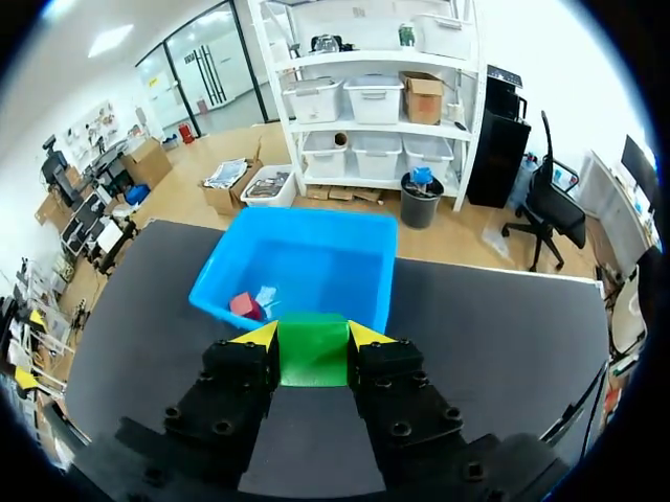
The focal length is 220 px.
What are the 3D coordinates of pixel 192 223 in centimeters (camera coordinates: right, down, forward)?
(-109.6, -17.9, 162.5)

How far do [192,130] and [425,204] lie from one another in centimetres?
413.1

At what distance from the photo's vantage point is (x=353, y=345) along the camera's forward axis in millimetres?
92

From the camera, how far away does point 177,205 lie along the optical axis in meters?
1.871

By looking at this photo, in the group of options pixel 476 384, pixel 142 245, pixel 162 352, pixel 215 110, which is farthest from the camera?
pixel 215 110

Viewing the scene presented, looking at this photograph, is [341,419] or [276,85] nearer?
[341,419]

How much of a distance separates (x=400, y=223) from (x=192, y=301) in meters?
1.271

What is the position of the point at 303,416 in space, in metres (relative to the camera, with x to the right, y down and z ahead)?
(-0.022, 0.189, 0.188)

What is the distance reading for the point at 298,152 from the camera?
4.587 feet

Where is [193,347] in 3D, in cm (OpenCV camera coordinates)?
(-18.7, 14.9, 25.5)

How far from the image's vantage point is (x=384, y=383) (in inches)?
2.61

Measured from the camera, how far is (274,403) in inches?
7.93

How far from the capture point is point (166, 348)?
0.253 m

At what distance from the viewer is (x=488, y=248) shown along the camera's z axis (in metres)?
1.082

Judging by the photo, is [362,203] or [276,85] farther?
[362,203]

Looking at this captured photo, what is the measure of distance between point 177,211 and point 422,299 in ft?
7.247

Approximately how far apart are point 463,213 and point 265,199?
1.328m

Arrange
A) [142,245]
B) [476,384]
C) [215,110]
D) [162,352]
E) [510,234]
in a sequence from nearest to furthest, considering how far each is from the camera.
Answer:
1. [476,384]
2. [162,352]
3. [142,245]
4. [510,234]
5. [215,110]

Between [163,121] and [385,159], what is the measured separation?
4.451 meters

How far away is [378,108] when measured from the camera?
0.930 meters

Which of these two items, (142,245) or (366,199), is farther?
(366,199)

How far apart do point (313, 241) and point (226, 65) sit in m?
3.633

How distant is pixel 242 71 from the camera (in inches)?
93.56
